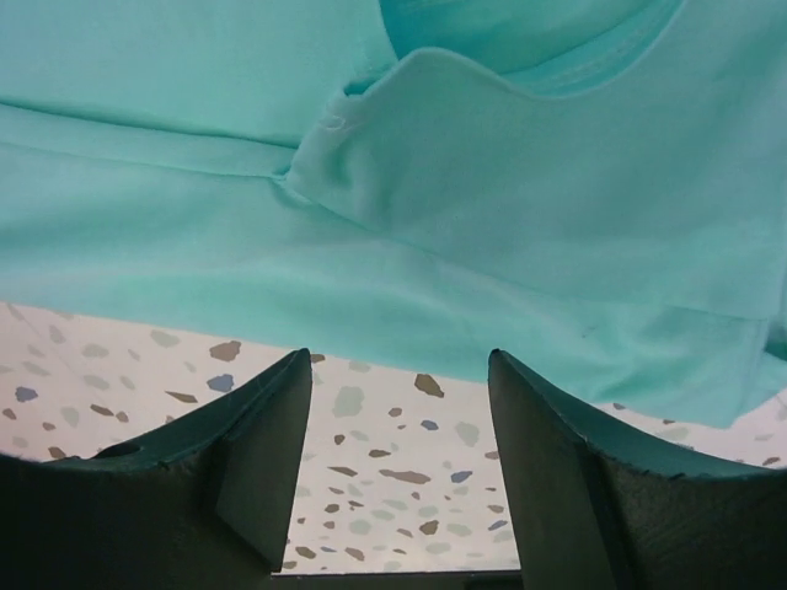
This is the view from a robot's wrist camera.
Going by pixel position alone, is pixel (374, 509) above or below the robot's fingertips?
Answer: below
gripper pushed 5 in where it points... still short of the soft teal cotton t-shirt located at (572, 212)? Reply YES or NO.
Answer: NO
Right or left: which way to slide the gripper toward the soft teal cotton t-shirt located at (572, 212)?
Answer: right
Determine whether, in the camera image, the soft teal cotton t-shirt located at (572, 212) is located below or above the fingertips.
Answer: above
